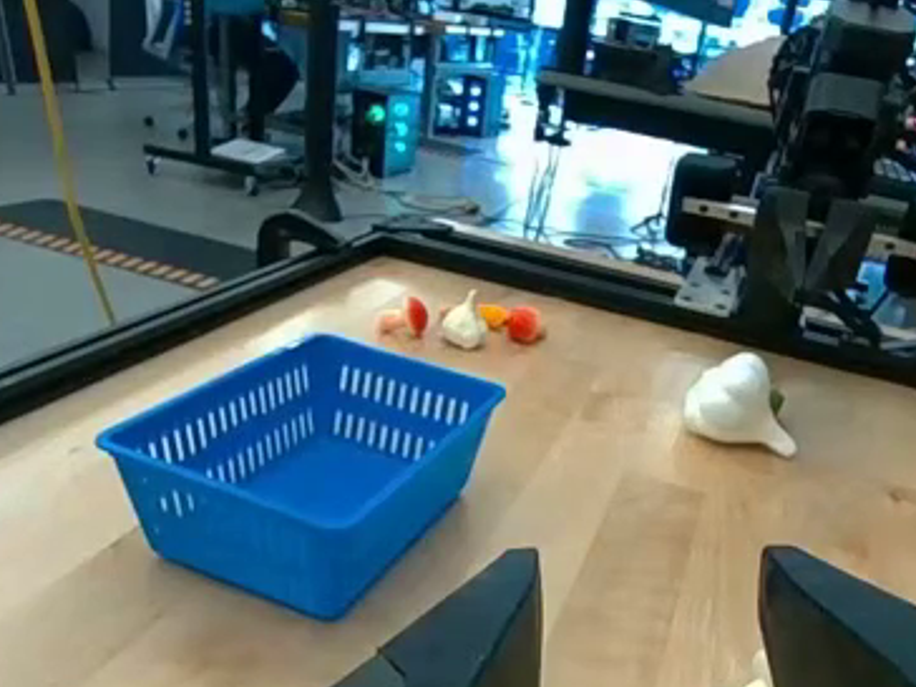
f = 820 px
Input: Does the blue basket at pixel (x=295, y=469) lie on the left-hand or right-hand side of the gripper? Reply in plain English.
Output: Hmm, left.
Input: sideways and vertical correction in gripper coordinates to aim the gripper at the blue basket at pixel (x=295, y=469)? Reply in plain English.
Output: Move 15.2 centimeters to the left and 9.2 centimeters down.
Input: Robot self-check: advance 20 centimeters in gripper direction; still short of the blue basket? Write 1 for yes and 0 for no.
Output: 1
